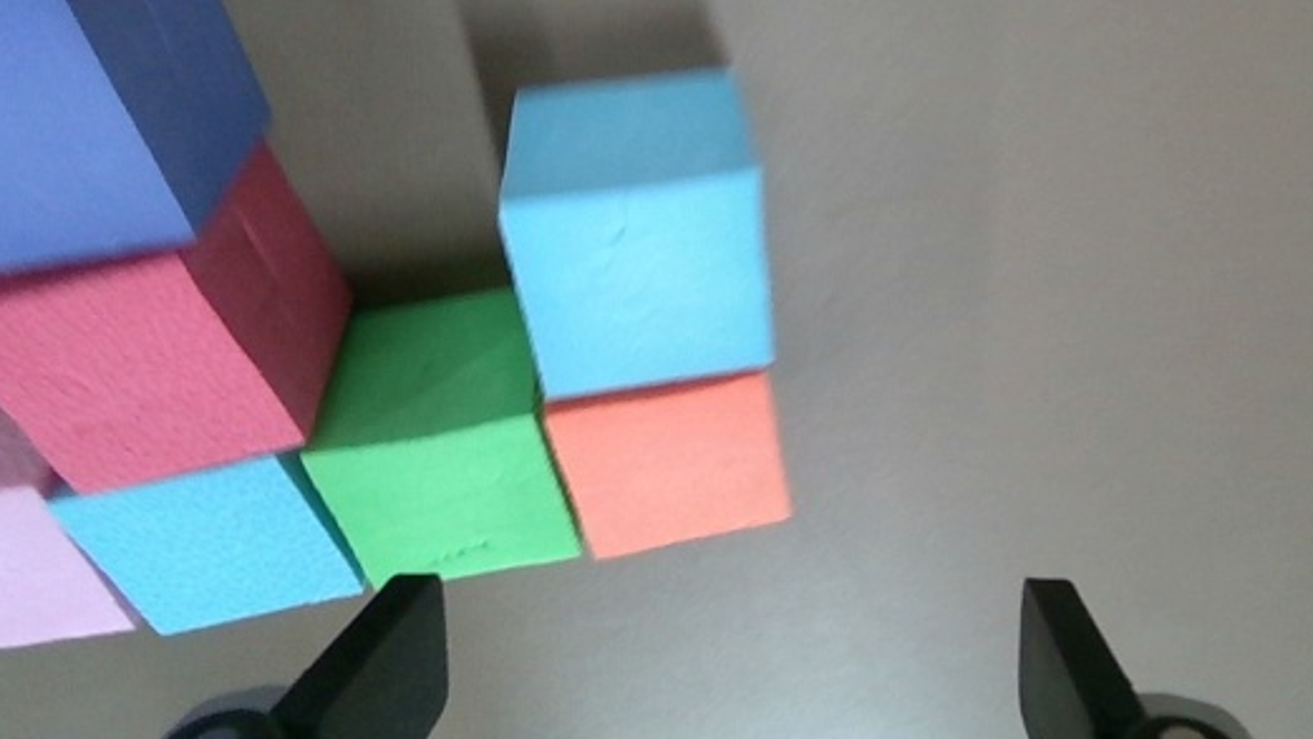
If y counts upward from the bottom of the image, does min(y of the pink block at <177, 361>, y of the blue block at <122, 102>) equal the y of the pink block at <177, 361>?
yes

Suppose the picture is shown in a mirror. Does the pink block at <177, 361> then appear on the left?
no

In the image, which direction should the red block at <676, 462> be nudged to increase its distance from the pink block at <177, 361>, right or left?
right

